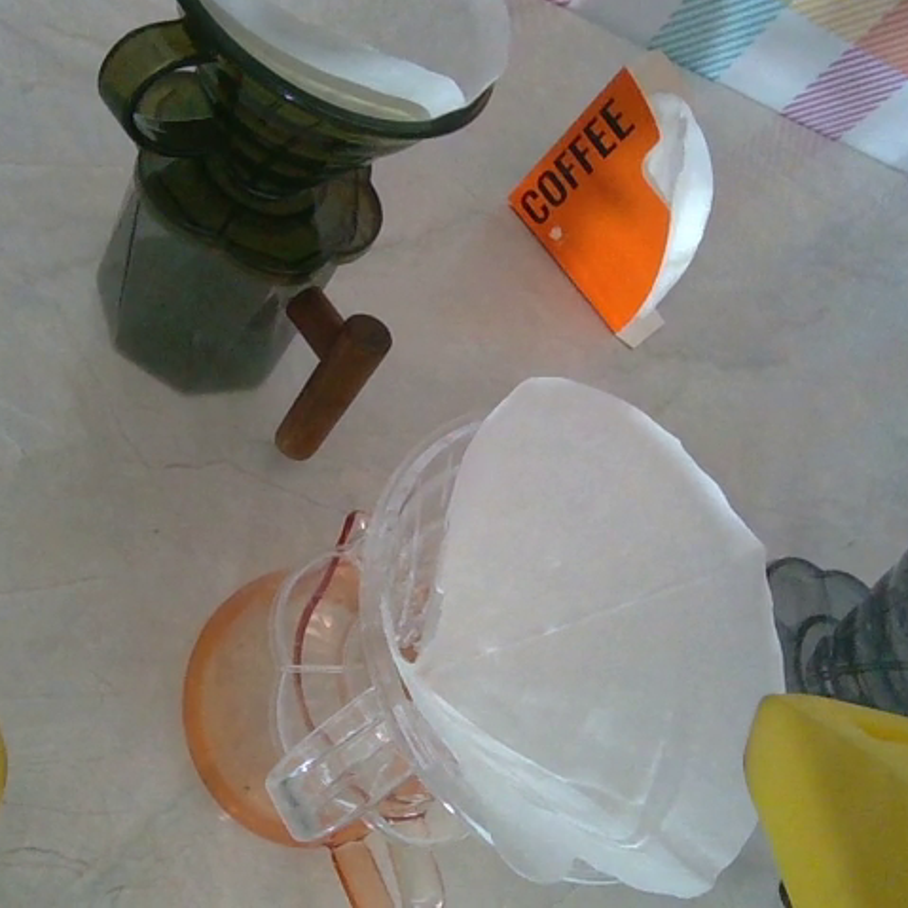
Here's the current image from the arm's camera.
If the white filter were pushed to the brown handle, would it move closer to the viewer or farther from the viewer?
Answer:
farther
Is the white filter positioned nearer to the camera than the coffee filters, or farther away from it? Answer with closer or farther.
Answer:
closer
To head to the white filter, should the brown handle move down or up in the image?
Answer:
down
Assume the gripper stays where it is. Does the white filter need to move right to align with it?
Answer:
no
